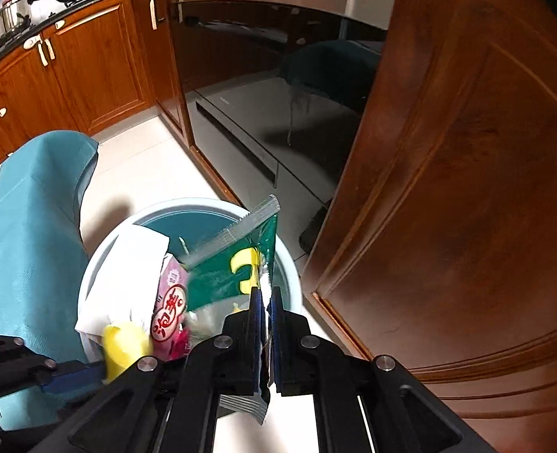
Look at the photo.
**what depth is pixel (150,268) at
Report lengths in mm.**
Roughly 228 mm.

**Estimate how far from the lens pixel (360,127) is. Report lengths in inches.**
8.5 in, roughly.

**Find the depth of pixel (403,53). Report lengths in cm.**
It's 13.5 cm away.

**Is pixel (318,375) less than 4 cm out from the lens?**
No.

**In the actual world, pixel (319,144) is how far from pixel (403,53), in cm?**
Just about 16.1 cm.

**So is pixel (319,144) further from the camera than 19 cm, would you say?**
Yes.

